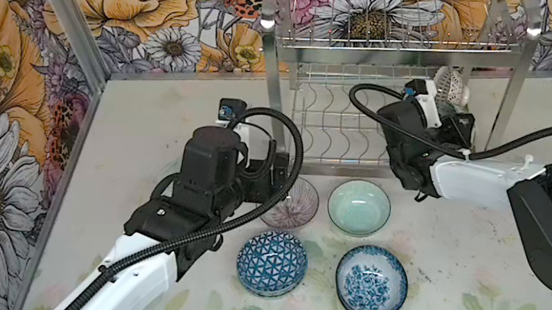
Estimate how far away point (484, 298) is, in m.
0.90
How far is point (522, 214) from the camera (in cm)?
58.3
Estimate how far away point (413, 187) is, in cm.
79.4
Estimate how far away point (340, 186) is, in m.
0.97
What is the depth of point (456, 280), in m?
0.92
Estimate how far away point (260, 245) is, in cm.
90.3
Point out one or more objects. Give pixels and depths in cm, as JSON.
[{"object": "blue geometric pattern bowl", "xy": [271, 263], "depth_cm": 90.7}, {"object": "blue floral pattern bowl", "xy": [371, 284], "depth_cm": 88.0}]
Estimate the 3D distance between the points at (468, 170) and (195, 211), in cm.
35.0
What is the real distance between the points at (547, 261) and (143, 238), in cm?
43.5
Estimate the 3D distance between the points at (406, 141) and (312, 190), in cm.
23.6
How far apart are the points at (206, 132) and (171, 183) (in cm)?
7.2
